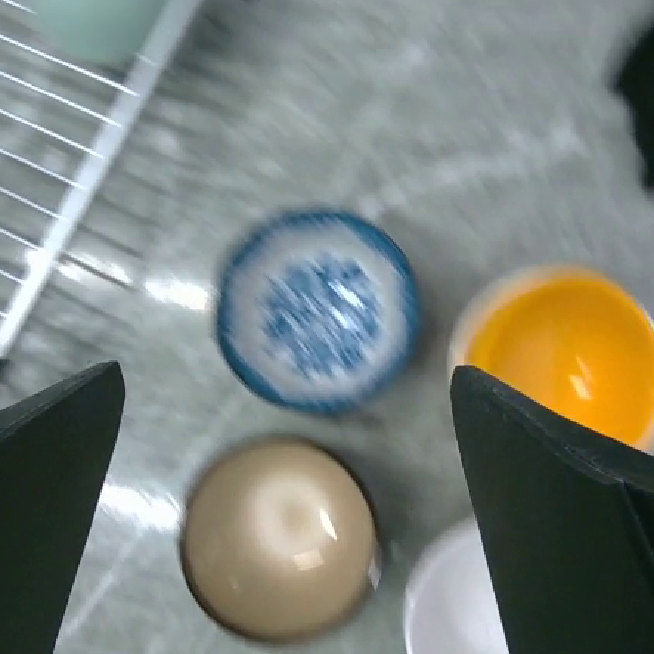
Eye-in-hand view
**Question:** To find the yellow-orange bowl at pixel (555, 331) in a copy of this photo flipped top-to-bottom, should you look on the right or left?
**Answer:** Right

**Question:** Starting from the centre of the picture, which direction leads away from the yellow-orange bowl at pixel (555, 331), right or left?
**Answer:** Left

